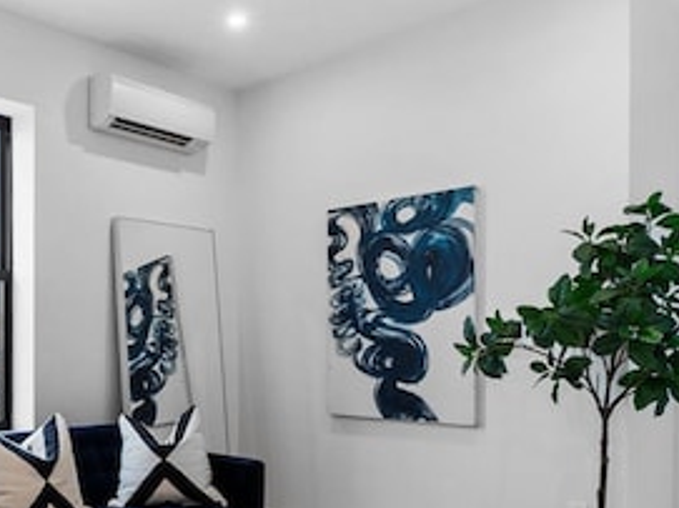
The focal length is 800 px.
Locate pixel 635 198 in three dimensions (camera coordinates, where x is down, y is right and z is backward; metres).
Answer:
(-0.21, 1.21, -3.65)

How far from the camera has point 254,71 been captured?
4804 mm

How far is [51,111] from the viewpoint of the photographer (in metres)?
3.91

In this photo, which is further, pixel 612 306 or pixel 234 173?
pixel 234 173

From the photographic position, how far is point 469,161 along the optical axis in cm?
408

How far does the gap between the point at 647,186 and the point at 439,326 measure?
108 centimetres

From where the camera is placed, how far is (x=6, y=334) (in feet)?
12.4

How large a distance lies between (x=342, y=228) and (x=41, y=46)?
71.5 inches

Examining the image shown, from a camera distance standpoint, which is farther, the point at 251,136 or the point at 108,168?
the point at 251,136

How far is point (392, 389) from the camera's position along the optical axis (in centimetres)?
418

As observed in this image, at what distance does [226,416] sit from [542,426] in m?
1.83

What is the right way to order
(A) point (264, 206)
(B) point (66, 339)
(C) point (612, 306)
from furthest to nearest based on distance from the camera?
(A) point (264, 206) > (B) point (66, 339) > (C) point (612, 306)

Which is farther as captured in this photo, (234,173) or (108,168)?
(234,173)

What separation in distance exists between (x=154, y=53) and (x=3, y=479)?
252cm

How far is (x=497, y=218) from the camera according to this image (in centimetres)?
397

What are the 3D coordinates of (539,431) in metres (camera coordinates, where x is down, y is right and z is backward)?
(0.82, 0.88, -3.74)

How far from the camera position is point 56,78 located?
156 inches

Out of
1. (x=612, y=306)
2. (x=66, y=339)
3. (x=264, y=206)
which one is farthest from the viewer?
(x=264, y=206)

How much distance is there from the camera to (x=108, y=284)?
13.5 feet

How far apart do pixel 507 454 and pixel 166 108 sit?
2.48 meters

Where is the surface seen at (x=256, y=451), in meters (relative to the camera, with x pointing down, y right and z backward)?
(1.22, -0.51, -4.80)

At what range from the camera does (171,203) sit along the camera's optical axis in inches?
179

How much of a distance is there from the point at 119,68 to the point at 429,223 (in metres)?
1.85
